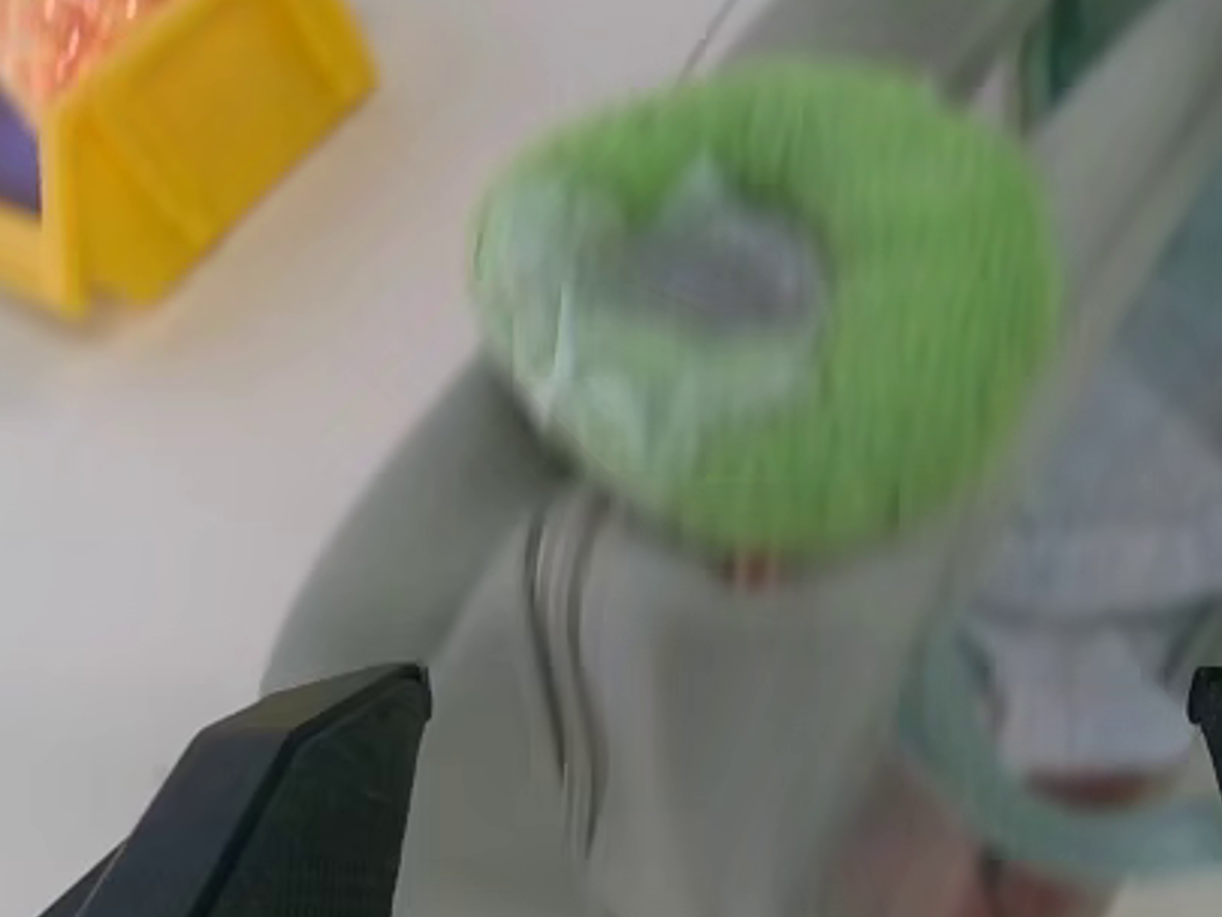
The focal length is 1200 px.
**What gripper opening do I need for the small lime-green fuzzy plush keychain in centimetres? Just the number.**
5.6

